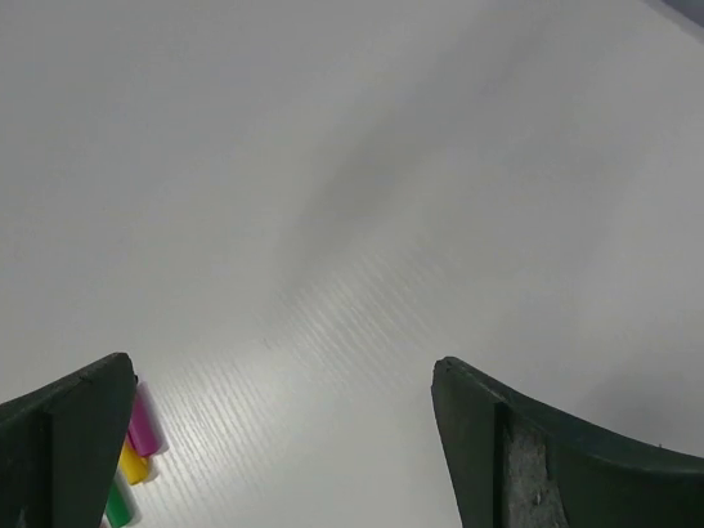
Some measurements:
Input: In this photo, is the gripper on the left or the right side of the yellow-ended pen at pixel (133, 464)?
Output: right
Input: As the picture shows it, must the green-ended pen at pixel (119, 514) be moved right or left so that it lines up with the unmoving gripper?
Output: right
